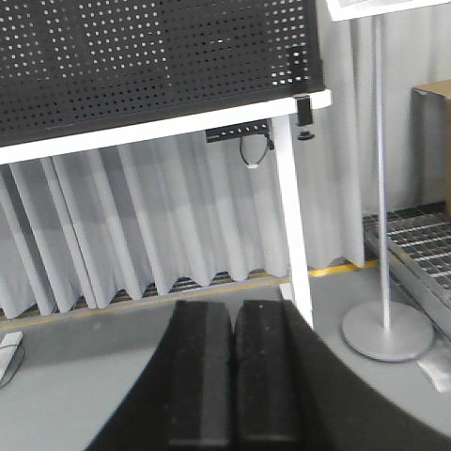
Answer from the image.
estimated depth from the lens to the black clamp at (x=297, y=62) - 90.3 cm
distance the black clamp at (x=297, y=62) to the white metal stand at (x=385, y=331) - 93.7 cm
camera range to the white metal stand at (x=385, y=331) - 146.1 cm
